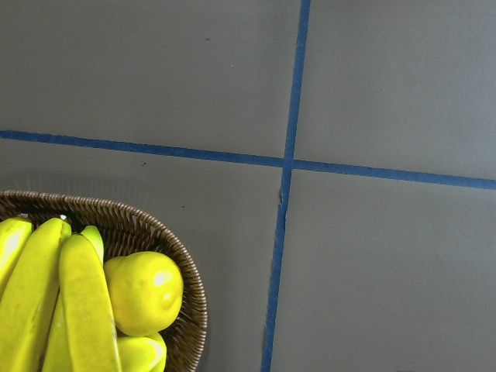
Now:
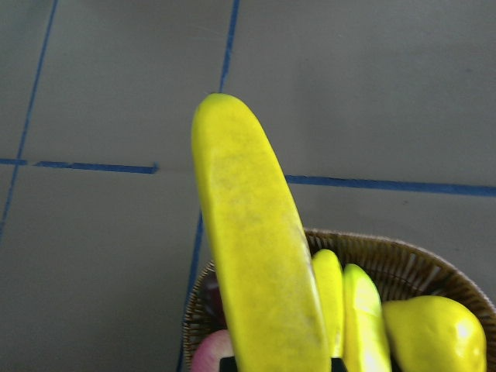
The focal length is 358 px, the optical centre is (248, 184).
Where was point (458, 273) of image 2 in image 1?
[166, 231]
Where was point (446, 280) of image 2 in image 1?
[160, 238]
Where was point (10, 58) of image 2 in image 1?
out of view
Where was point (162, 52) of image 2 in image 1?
out of view
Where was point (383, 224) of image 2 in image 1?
[123, 184]
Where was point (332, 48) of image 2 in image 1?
out of view
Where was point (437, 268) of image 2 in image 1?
[152, 227]
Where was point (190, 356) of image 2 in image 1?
out of view
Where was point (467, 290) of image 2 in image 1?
[173, 245]
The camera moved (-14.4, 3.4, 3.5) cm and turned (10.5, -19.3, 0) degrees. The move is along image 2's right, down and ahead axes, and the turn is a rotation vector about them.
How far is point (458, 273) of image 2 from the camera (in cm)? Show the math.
Same point in image 1: (166, 231)
Lens distortion: small
With the camera's turn undone = (166, 231) rotated by (-10.5, 19.3, 0) degrees = (288, 299)
Disparity in x = 288 - 458 = -170 px
Pixels from centre = 288 - 248 = 40 px
Depth = (focal length × move right - pixels from centre × move ahead) / disparity = (358 × (-14.4) - 40 × 3.5) / (-170) = (-5155.2 - 140) / (-170) = -5295.2 / (-170) = 31.1 cm
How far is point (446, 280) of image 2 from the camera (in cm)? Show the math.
Same point in image 1: (160, 238)
Lens distortion: small
With the camera's turn undone = (160, 238) rotated by (-10.5, 19.3, 0) degrees = (282, 306)
Disparity in x = 282 - 446 = -164 px
Pixels from centre = 282 - 248 = 34 px
Depth = (focal length × move right - pixels from centre × move ahead) / disparity = (358 × (-14.4) - 34 × 3.5) / (-164) = (-5155.2 - 119) / (-164) = -5274.2 / (-164) = 32.2 cm
